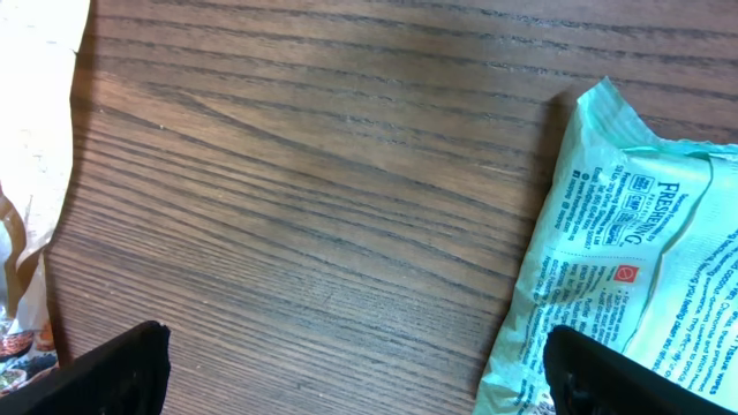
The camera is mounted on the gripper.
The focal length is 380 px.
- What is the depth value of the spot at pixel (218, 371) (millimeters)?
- 174 mm
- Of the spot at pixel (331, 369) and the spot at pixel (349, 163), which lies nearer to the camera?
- the spot at pixel (349, 163)
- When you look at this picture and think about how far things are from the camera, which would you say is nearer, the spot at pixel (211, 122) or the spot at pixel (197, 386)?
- the spot at pixel (211, 122)
